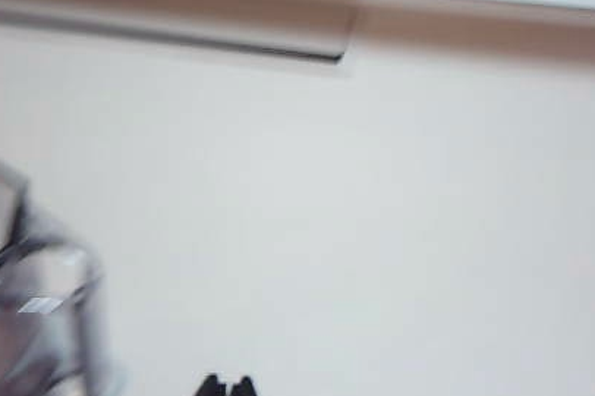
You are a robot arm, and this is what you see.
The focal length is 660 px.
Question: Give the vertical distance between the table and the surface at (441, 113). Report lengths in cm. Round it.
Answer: 0 cm

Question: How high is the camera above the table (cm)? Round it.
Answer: 27 cm

